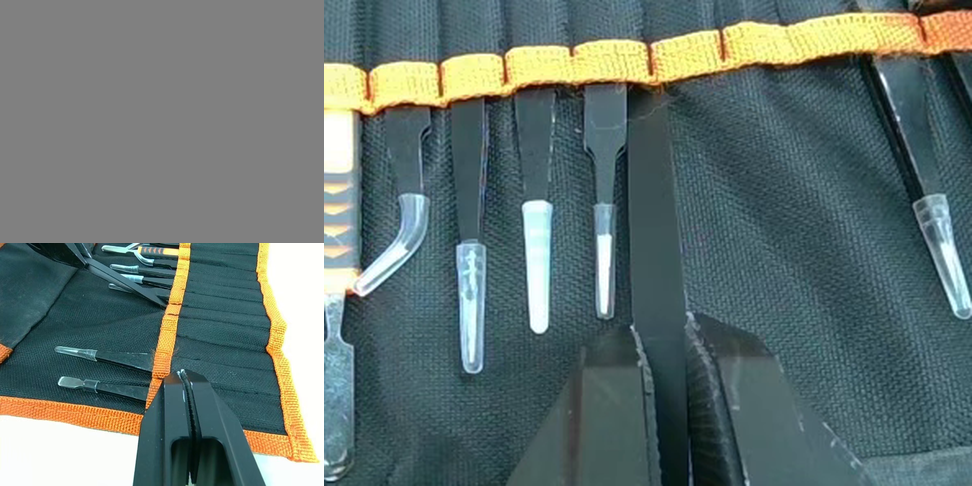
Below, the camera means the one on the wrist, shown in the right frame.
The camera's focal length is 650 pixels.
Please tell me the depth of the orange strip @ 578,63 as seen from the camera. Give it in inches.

approximately 5.1 inches

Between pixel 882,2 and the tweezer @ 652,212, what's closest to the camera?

the tweezer @ 652,212

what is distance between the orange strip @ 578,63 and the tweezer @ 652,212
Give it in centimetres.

approximately 3.8 centimetres

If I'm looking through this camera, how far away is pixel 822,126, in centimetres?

approximately 13.3 centimetres

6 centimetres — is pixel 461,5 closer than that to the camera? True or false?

false

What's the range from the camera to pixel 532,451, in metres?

approximately 0.066 metres

